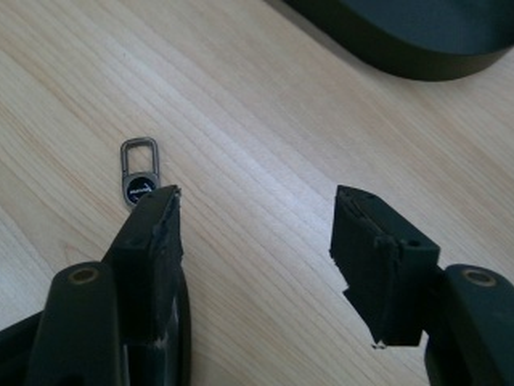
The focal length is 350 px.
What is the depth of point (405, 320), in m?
0.07
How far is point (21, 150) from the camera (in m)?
0.20
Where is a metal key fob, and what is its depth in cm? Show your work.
Pixel: (138, 182)
Edges: (122, 172), (158, 172)
Apparent span = 158 - 122 = 36 px
True span ~ 2.0 cm
Distance = focal length * true span / apparent span = 350 * 2.0 / 36 = 19.4 cm
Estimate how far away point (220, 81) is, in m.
0.22
